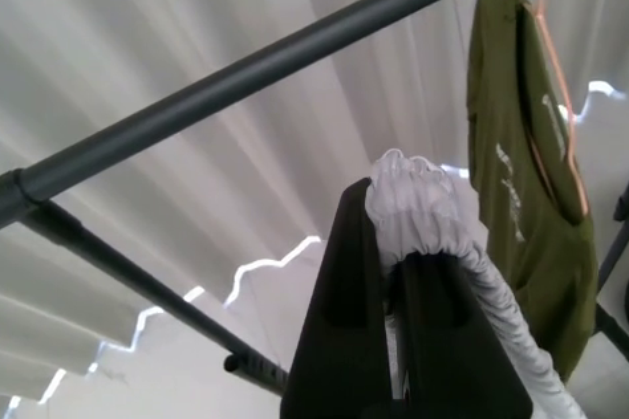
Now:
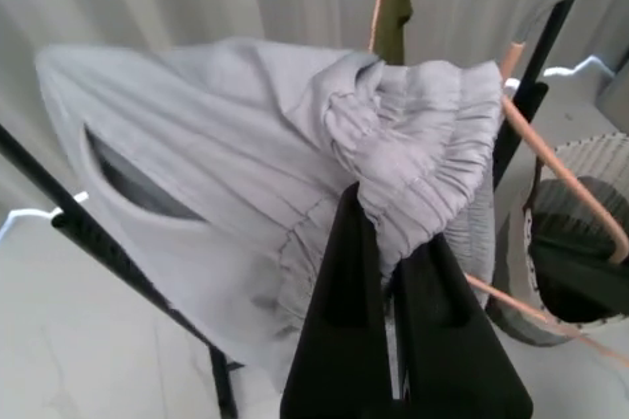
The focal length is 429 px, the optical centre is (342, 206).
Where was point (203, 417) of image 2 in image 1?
out of view
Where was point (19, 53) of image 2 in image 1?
[137, 179]
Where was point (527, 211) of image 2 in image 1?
out of view
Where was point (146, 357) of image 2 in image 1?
out of view
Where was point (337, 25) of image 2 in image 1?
[415, 80]
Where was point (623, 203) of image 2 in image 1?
out of view
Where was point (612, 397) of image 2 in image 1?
out of view
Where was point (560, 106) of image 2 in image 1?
out of view
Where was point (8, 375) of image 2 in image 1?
out of view
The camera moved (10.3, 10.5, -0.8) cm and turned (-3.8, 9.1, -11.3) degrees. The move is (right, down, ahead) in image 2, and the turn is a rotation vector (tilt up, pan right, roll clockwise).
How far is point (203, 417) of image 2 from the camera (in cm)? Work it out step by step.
Match in image 1: out of view, so can't triangulate
Depth ≈ 110.8 cm
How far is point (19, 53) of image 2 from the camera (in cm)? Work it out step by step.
Match in image 1: (137, 179)
Lens distortion: too large to triangulate
Depth ≈ 97.3 cm
